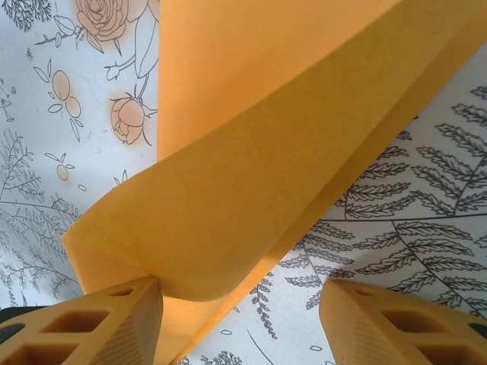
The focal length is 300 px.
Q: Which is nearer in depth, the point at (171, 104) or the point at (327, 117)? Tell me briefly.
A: The point at (327, 117) is the nearer one.
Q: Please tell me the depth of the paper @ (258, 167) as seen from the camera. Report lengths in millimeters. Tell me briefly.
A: It's 78 mm away.
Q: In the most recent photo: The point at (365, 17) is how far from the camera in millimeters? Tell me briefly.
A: Approximately 62 mm.
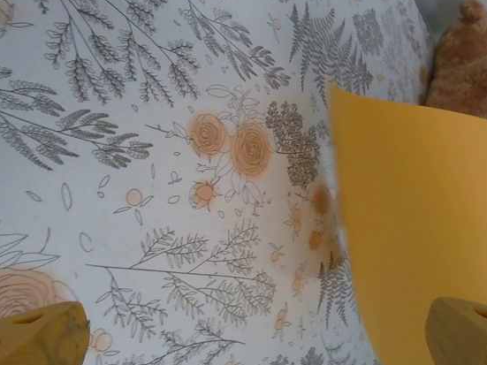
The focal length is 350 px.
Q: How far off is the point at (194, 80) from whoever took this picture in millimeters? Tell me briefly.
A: About 219 mm.
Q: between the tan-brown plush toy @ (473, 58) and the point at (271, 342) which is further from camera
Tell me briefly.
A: The tan-brown plush toy @ (473, 58), it's more distant.
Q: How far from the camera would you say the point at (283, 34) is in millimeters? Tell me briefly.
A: Around 281 mm.
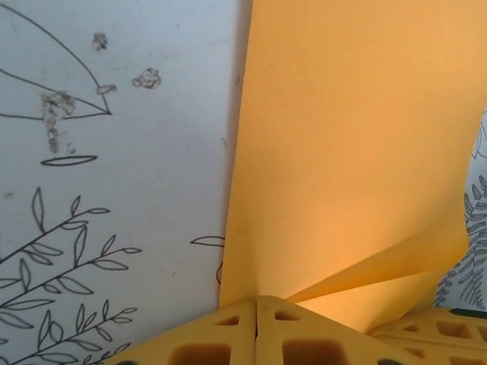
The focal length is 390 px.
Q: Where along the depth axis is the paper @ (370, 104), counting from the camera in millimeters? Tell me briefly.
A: Its depth is about 93 mm.
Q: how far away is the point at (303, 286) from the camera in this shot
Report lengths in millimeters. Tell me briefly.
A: Roughly 102 mm.
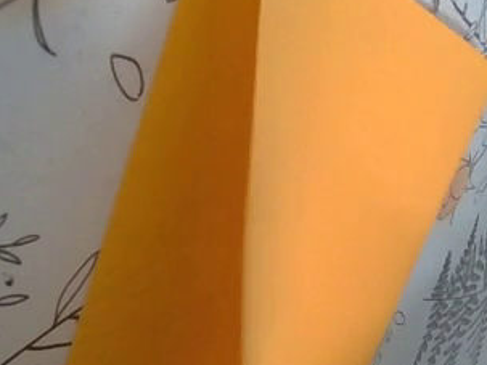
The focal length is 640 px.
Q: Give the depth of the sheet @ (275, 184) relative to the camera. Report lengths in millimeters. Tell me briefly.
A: The sheet @ (275, 184) sits about 96 mm away.
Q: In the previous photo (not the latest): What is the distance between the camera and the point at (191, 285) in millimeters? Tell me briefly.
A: That's 82 mm.
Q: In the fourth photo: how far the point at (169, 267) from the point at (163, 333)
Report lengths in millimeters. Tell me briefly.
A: They're about 10 mm apart.
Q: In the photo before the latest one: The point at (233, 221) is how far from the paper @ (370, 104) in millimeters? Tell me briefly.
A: About 44 mm apart.
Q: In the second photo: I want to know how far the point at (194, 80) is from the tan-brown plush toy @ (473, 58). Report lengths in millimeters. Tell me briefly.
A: Just about 463 mm.
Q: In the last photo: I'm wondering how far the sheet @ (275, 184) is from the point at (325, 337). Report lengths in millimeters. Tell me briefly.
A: That's roughly 47 mm.
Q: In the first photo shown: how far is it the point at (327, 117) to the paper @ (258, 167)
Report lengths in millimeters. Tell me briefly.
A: roughly 21 mm
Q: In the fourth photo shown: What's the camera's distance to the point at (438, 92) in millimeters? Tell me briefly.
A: Estimated at 135 mm.
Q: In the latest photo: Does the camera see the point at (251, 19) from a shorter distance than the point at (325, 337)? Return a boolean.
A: true
